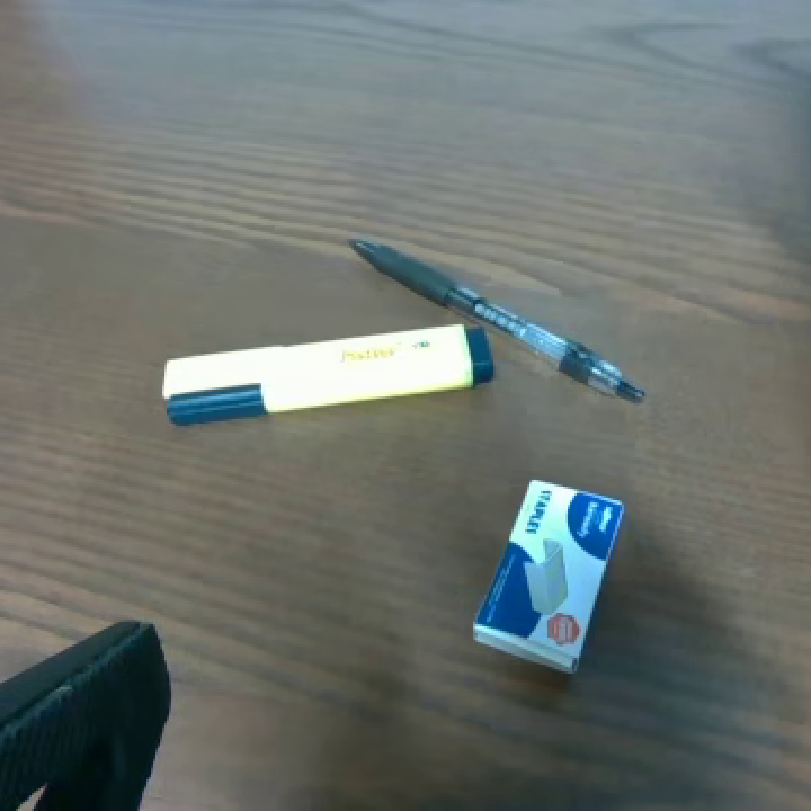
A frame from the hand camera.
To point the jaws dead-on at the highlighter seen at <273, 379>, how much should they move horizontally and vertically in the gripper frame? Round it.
8 centimeters left, 3 centimeters down.

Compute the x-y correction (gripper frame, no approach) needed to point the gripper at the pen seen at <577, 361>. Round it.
3 centimeters right, 4 centimeters down.

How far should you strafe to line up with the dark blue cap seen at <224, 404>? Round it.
10 centimeters left.

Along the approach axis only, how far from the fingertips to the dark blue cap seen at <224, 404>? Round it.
16 centimeters.

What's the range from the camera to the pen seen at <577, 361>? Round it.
28 centimeters.

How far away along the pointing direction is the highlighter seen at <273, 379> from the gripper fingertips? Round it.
17 centimeters.

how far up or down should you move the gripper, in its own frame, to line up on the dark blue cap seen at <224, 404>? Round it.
4 centimeters down.

